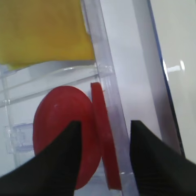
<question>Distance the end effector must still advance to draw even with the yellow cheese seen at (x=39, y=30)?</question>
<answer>That'd be 0.072 m.</answer>
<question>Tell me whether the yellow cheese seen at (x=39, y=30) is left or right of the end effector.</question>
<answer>Left.</answer>
